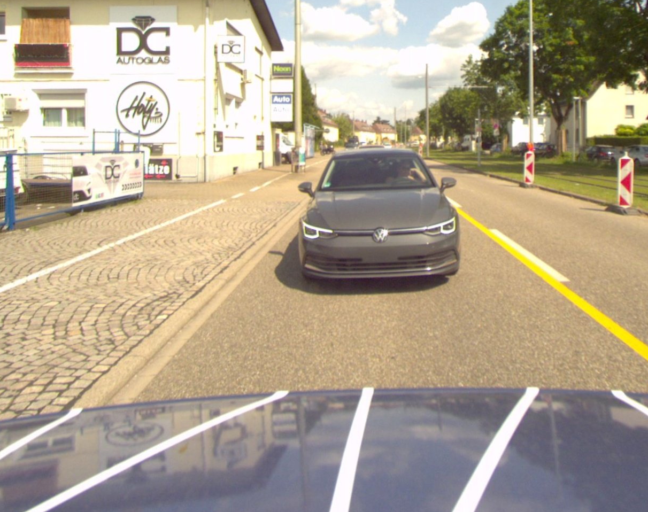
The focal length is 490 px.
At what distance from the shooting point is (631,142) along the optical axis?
40.1m

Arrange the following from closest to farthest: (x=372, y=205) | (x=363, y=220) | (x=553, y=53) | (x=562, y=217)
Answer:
(x=363, y=220), (x=372, y=205), (x=562, y=217), (x=553, y=53)

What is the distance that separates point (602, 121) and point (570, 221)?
5566cm

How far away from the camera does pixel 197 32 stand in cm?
1698

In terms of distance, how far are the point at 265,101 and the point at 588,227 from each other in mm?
20646

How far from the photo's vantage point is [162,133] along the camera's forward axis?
17.9m

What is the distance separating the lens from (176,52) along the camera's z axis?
17217 mm

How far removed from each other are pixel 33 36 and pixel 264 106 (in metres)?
11.0

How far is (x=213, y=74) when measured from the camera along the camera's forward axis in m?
17.3

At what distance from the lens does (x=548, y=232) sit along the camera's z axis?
8.38m

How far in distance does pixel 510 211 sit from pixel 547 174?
1426cm

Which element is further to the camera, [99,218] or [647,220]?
[99,218]

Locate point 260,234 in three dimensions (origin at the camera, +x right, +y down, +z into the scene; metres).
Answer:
(-1.11, -0.44, 9.09)

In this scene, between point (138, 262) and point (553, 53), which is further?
point (553, 53)

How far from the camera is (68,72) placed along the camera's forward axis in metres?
17.7

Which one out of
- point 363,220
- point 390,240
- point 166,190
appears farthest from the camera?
point 166,190

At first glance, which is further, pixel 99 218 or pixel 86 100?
pixel 86 100

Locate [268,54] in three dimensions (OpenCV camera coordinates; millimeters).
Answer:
(-3131, -11247, 26030)

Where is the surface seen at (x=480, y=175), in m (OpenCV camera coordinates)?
(8.00, -4.04, 23.80)

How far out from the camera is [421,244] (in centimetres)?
477

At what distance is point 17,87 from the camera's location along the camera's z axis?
1811 cm

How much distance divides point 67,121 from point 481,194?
15.3 metres

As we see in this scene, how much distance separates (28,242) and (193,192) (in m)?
7.90
